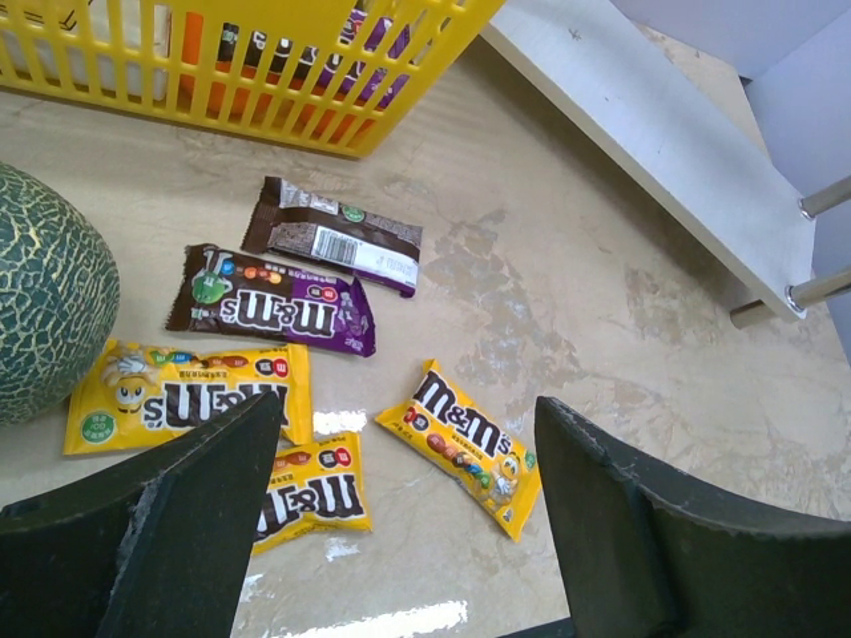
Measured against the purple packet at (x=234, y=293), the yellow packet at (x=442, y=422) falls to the right in the image.
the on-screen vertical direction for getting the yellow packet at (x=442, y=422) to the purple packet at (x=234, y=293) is up
